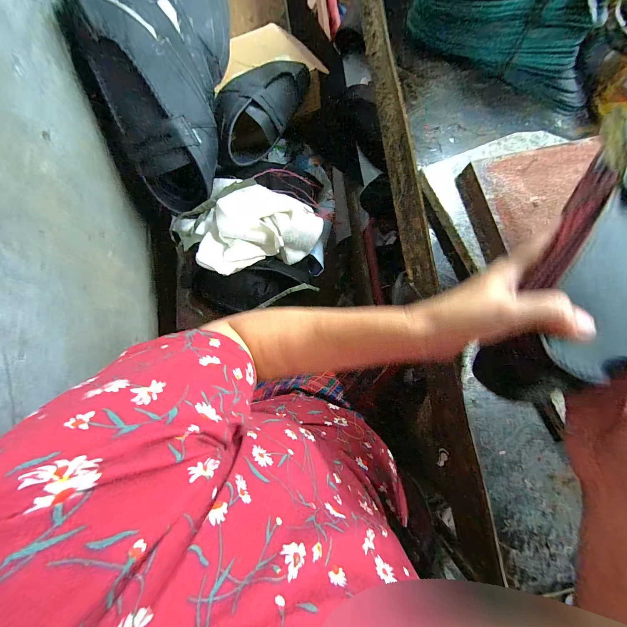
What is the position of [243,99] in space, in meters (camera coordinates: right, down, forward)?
(-0.129, -0.394, 0.504)

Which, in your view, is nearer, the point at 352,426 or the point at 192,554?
the point at 192,554

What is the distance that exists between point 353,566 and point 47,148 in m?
0.541

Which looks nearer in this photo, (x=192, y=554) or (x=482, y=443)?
(x=192, y=554)

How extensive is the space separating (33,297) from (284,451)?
12.79 inches

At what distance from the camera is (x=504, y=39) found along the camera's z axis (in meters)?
0.409

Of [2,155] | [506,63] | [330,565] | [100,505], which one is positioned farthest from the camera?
[506,63]

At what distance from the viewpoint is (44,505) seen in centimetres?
9.5

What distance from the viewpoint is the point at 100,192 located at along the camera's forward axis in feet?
1.406

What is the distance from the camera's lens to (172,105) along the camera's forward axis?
1.367ft

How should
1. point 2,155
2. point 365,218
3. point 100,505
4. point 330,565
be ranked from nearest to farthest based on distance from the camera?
1. point 100,505
2. point 330,565
3. point 2,155
4. point 365,218

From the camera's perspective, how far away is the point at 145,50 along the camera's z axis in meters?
0.382

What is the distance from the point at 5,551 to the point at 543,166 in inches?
23.08

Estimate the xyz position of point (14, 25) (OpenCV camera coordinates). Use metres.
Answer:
(-0.326, -0.315, 0.299)

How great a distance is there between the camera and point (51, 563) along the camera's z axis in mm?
91

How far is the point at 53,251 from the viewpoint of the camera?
0.335 m

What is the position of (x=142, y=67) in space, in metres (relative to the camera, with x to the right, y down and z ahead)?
(-0.238, -0.343, 0.382)

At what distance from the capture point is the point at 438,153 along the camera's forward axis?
1.349 feet

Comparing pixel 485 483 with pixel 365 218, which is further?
pixel 365 218

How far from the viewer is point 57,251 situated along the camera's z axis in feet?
1.121

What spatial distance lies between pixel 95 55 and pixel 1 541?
0.534m

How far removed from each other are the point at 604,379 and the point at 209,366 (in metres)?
0.278

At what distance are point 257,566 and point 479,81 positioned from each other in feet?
2.186
